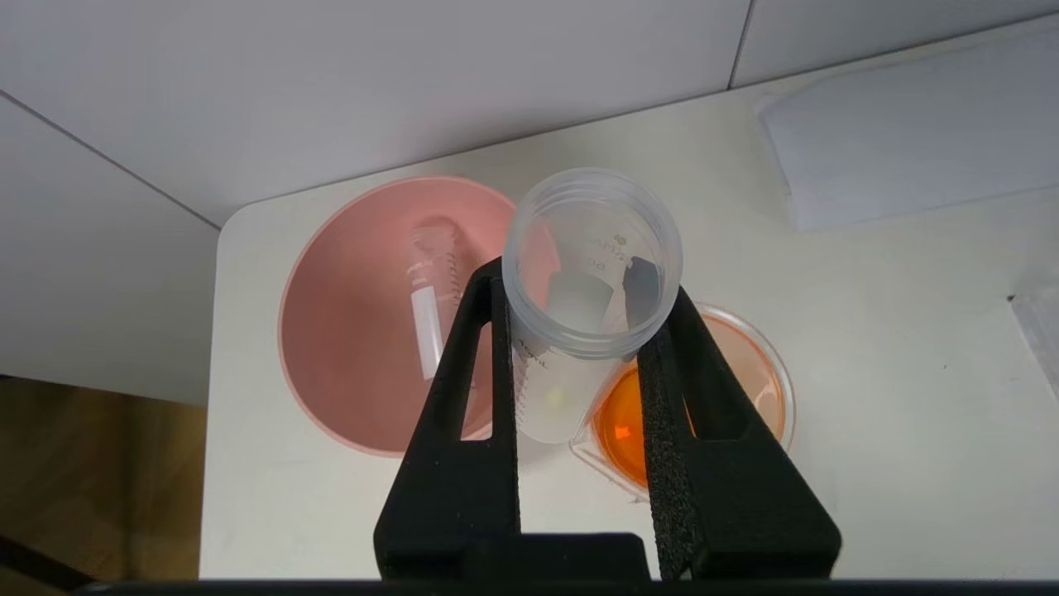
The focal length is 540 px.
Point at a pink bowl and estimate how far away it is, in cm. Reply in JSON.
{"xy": [347, 328], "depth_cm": 32.3}
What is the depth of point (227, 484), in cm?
34.1
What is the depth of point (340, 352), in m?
0.313
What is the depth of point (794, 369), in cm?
30.3
